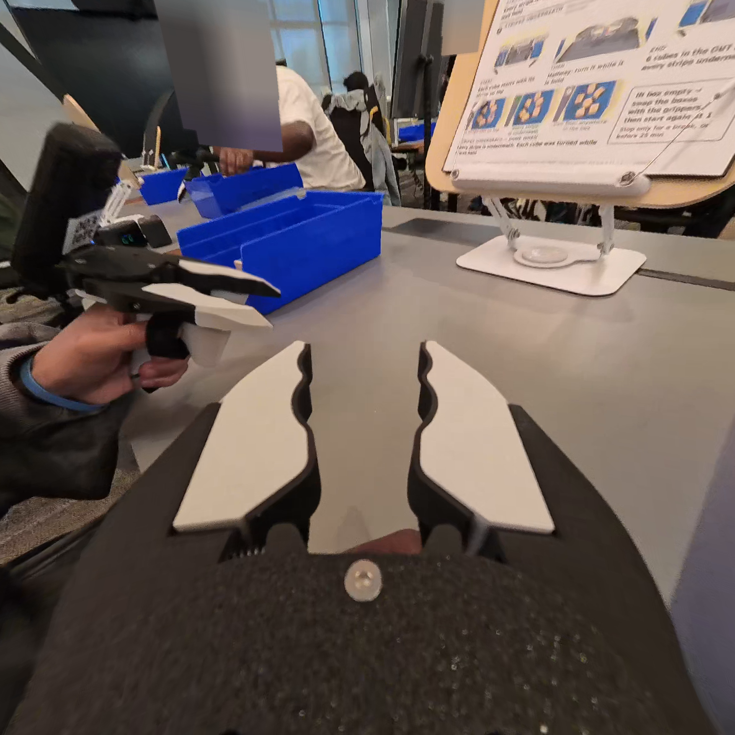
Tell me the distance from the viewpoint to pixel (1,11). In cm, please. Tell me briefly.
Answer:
From where the picture was taken, pixel (1,11) is about 290 cm away.
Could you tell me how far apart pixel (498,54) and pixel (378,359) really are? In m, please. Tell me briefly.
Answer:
The Euclidean distance from pixel (498,54) to pixel (378,359) measures 0.41 m.
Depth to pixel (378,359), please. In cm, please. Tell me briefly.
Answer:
The distance between the lens and pixel (378,359) is 34 cm.
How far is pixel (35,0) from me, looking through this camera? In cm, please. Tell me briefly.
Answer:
The camera sees pixel (35,0) at a depth of 301 cm.
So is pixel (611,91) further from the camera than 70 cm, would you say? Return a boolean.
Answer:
False
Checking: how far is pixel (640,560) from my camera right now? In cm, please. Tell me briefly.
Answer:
The camera sees pixel (640,560) at a depth of 6 cm.
